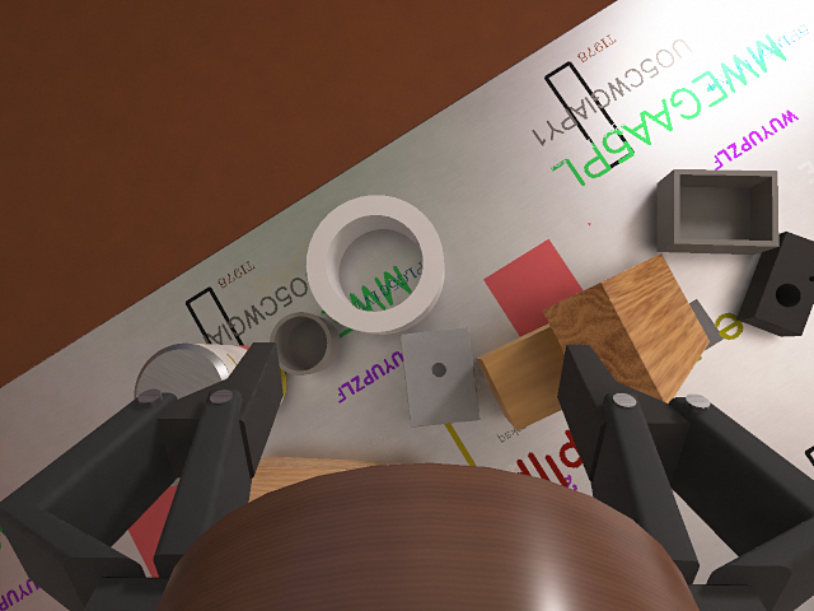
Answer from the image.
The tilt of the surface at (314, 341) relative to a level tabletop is 0°.
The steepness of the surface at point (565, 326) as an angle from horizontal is 36°.
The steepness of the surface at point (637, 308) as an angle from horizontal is 54°.
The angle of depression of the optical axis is 83°.
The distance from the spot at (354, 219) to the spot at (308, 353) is 123 mm.
